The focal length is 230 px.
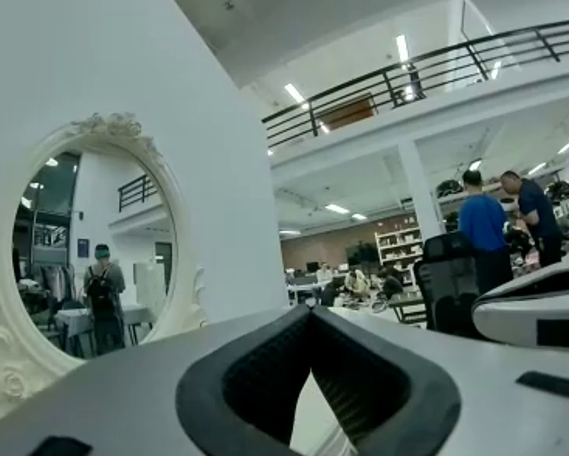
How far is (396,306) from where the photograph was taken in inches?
118.35

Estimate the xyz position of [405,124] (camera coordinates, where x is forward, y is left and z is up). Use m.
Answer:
(2.483, -1.496, 1.261)

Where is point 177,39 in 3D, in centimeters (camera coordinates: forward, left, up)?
(80.4, 50.1, 82.2)

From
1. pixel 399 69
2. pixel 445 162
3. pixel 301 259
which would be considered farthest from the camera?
pixel 301 259

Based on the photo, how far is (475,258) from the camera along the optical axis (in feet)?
4.081

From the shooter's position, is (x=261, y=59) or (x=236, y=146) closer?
(x=236, y=146)

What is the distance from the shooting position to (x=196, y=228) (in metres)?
0.773

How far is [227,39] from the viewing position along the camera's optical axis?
3.873 metres

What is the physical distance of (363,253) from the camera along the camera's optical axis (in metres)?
5.582

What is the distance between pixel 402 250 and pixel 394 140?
3852 mm

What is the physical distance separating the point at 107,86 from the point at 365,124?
2.856 meters

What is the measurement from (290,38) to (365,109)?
2.340 metres

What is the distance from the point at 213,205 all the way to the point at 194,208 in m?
0.103

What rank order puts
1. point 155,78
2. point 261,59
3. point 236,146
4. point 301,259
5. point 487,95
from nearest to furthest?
point 155,78, point 236,146, point 487,95, point 261,59, point 301,259

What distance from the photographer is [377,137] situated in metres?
2.690

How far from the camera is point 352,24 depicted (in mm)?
3136

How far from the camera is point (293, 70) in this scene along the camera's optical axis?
427.9cm

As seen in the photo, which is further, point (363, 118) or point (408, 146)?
point (363, 118)

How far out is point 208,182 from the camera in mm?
867

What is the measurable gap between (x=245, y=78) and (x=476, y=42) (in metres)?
4.294

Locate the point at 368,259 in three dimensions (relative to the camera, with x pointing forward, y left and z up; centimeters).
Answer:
(555.4, -204.8, -81.5)

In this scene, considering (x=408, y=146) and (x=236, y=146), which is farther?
(x=408, y=146)

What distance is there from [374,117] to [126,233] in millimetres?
2998
